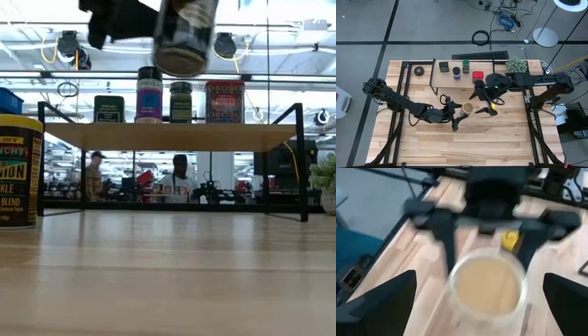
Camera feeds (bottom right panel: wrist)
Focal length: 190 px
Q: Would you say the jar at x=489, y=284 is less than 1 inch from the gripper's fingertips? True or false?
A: false
